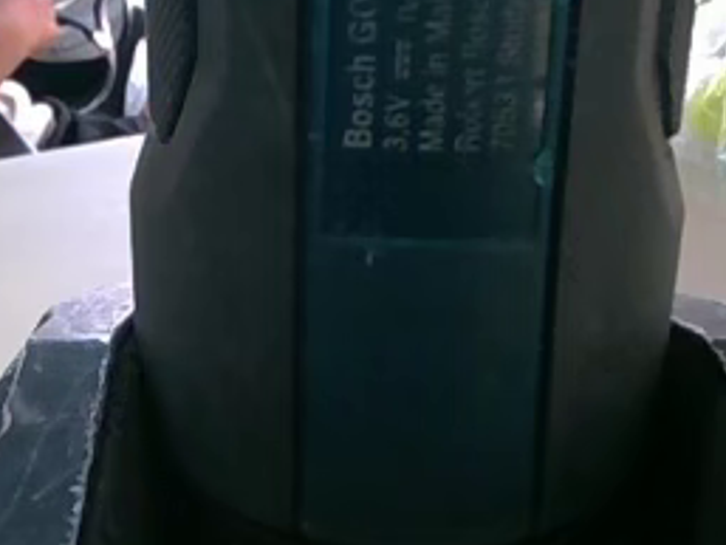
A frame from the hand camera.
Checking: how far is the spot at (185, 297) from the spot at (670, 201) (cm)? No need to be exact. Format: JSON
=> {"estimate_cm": 3}
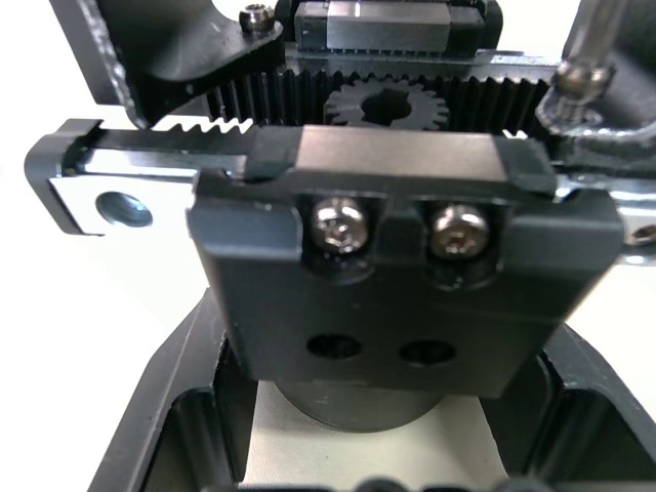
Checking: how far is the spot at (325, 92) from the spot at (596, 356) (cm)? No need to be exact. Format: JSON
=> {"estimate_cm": 6}
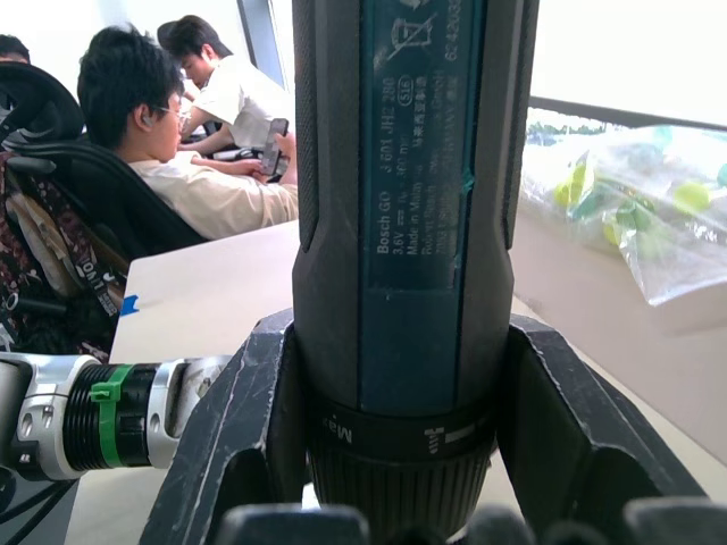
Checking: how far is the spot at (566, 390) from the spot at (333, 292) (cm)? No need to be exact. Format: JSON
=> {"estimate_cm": 4}
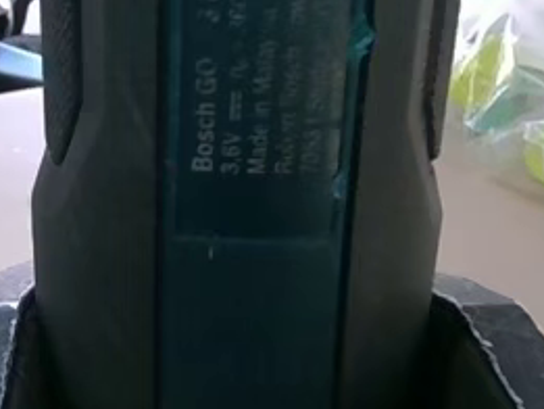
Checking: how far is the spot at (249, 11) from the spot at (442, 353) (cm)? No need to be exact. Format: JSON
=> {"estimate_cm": 4}
